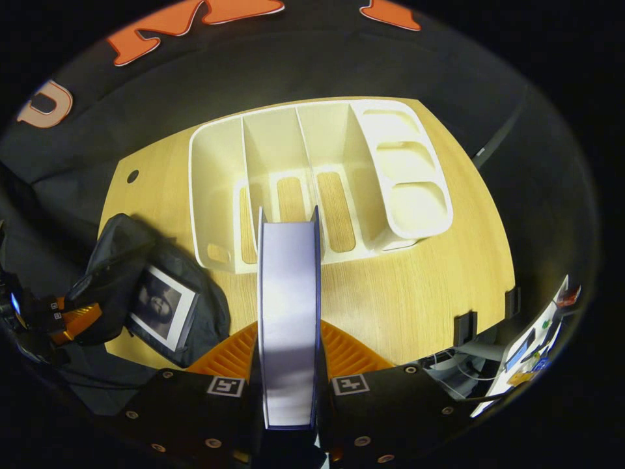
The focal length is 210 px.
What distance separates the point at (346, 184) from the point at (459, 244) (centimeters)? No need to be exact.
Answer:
The distance is about 28 cm.
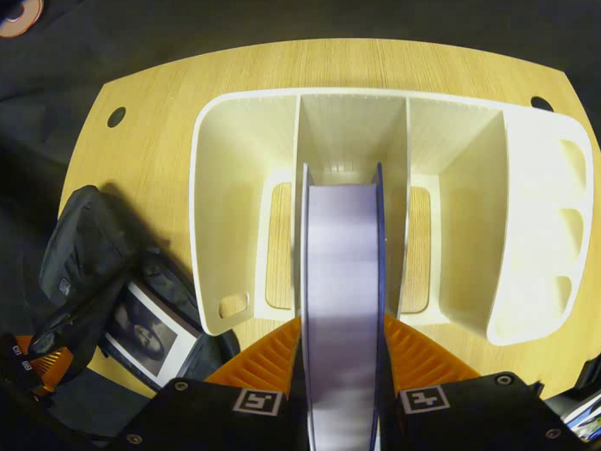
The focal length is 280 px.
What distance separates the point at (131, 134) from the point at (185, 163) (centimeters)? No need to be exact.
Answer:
The distance is about 18 cm.
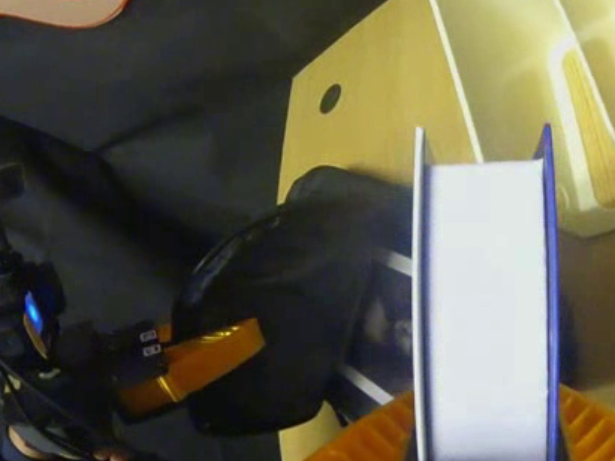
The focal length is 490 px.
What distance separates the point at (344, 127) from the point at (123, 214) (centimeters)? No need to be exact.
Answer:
The distance is about 56 cm.
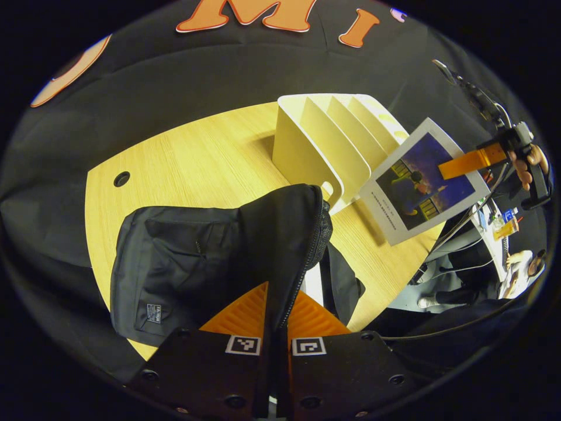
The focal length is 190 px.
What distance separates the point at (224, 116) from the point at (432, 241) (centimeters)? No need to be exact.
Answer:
The distance is about 83 cm.
